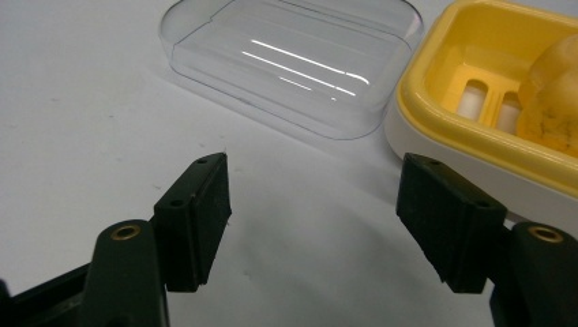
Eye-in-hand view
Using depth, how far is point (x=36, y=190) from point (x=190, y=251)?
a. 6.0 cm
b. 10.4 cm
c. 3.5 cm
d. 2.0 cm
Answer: b.
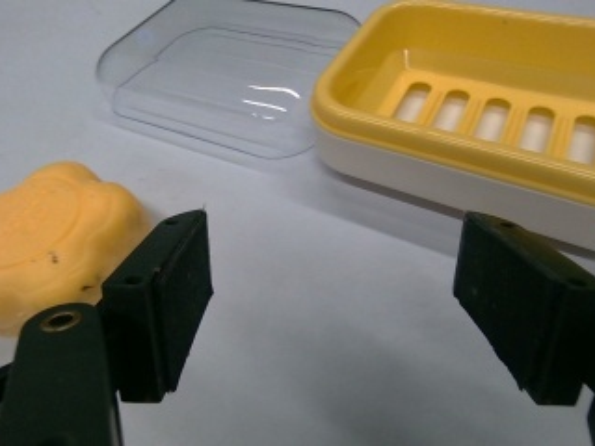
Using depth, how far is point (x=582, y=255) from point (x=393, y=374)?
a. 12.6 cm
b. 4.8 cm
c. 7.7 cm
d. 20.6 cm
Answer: c.
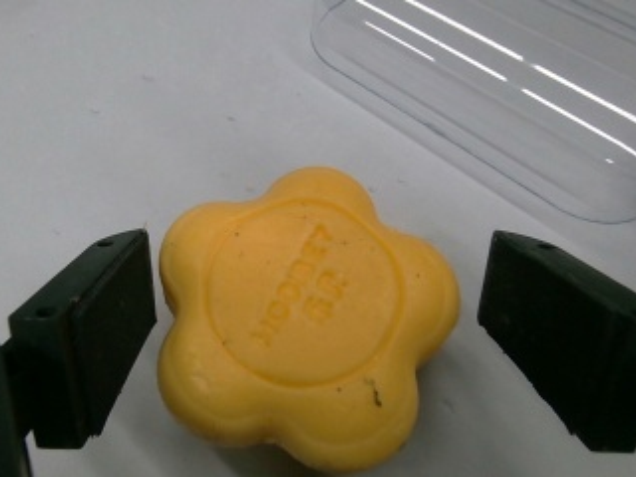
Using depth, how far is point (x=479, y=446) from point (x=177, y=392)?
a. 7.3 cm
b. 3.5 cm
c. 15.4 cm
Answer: a.
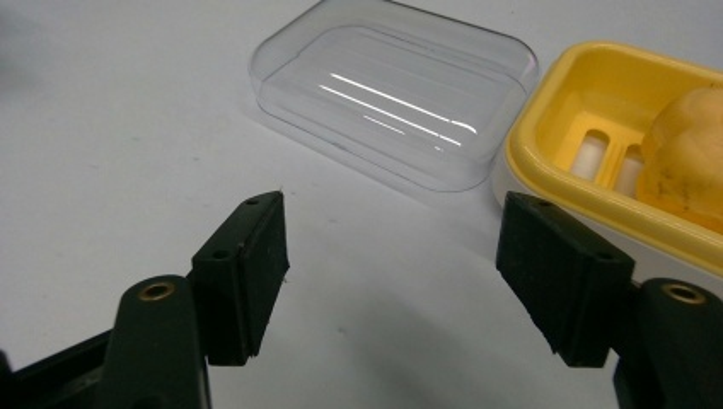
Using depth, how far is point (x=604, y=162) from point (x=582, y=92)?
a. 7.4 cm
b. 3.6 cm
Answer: b.
